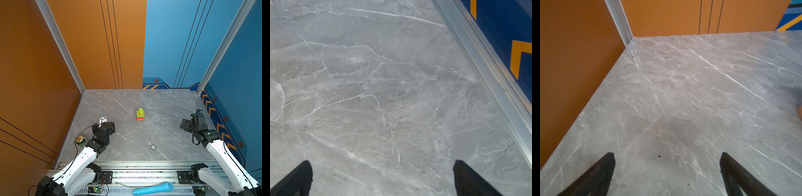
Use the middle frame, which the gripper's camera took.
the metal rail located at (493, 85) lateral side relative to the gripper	right
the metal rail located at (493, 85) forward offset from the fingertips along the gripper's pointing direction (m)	0.18
